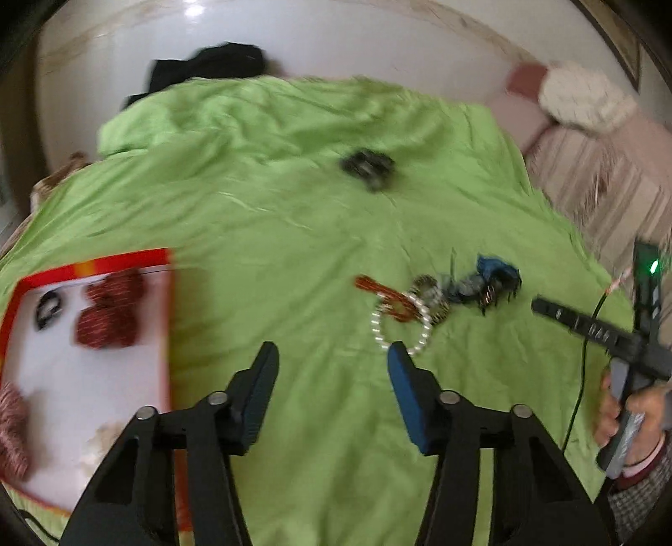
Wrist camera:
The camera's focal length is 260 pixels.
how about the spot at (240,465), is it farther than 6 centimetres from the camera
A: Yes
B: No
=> A
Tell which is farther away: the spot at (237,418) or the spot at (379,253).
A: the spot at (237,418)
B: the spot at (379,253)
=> B
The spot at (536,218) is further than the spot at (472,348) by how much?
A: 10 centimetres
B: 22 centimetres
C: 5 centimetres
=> B
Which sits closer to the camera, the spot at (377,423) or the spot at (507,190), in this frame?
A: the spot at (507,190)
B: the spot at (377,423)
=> B
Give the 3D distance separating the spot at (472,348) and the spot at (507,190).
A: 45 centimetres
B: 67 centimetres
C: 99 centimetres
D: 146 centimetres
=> A
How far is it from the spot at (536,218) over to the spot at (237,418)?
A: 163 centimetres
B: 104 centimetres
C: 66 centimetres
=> C
